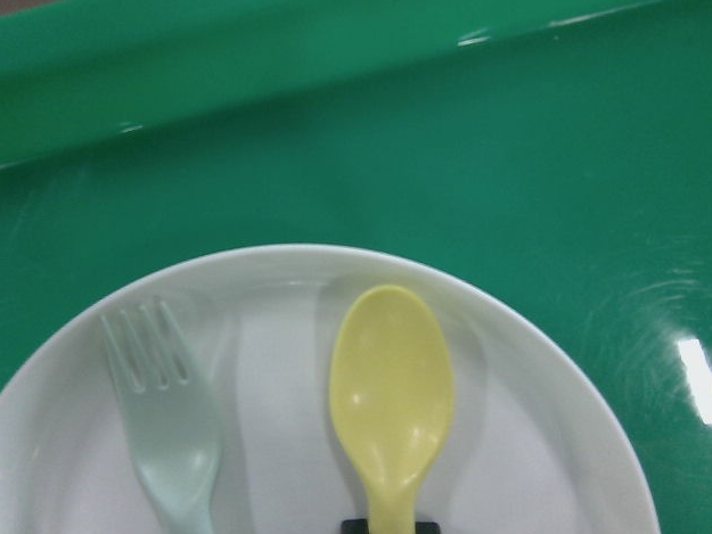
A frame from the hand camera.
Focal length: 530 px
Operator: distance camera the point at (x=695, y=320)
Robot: 15.4 cm
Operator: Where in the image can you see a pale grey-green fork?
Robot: (x=160, y=426)
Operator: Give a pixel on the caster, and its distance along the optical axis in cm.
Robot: not visible
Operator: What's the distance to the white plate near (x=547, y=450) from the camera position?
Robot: 14.5 cm
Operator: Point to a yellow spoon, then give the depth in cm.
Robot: (x=393, y=391), 14.0 cm
